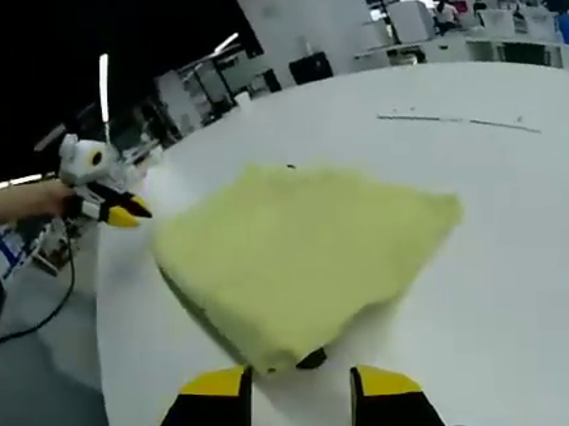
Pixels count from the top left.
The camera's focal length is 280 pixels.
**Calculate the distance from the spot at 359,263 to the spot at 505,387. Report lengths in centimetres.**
About 12.8 cm, straight-line.

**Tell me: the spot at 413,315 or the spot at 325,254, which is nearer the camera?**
The spot at 413,315, I think.

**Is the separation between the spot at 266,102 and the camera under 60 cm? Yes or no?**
No.

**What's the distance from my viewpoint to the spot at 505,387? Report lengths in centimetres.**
8.4 cm from the camera.

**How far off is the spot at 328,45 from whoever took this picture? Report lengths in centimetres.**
252.4 cm.

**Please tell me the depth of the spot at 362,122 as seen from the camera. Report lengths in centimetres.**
48.6 cm or so.

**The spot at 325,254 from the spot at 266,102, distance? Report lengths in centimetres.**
I get 126.3 cm.

